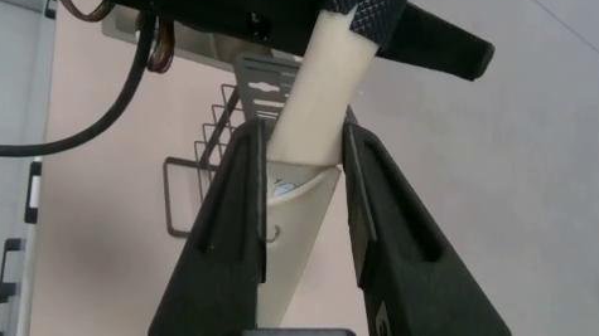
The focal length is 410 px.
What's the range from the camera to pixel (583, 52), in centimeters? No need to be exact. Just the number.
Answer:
57
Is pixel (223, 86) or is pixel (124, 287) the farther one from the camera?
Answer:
pixel (223, 86)
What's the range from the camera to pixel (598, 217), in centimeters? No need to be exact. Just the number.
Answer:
53
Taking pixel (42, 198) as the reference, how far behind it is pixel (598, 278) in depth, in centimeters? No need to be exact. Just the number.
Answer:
10
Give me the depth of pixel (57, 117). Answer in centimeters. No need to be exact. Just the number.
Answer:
50
